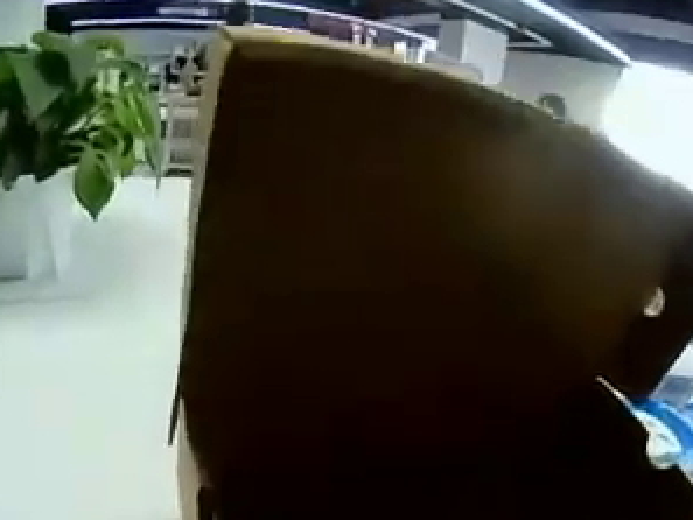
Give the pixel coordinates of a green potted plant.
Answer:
(12, 117)

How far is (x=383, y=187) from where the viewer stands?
7.52 inches

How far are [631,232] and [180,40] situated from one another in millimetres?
6902

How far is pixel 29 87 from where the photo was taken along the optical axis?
366 millimetres

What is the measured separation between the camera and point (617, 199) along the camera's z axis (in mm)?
226

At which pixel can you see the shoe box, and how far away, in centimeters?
[453, 479], 31.0 centimeters

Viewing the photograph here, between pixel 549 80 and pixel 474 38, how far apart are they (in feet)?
3.29

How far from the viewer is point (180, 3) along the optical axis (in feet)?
19.02

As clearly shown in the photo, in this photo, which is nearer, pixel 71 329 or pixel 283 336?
pixel 283 336

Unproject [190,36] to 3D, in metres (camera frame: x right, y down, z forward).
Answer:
(-1.865, -3.191, 6.031)

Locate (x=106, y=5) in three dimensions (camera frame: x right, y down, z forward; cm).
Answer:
(-284.3, -370.3, 549.0)

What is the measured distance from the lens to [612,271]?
25.8 centimetres

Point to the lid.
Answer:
[428, 315]

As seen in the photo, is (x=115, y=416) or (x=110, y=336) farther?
(x=110, y=336)

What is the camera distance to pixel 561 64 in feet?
17.75

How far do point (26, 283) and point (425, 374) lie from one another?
1.531 ft

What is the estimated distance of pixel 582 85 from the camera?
203.89 inches

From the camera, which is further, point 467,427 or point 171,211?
point 171,211

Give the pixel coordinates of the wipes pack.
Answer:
(689, 432)

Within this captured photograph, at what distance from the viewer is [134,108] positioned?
526 mm
